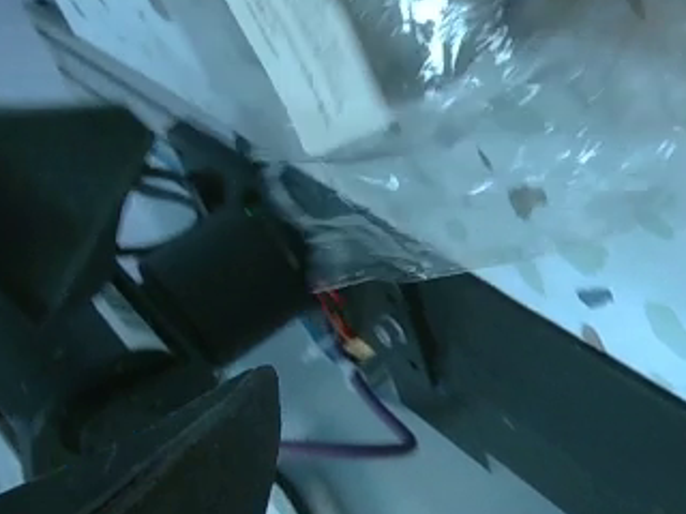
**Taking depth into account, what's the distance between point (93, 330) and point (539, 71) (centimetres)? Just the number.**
20.5

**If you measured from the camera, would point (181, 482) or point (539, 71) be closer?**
point (181, 482)

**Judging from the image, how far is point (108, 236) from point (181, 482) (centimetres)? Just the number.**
12.5

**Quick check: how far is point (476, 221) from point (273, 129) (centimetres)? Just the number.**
12.8

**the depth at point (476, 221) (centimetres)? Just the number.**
26.6

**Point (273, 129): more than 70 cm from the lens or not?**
No.

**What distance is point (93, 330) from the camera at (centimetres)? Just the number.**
33.1

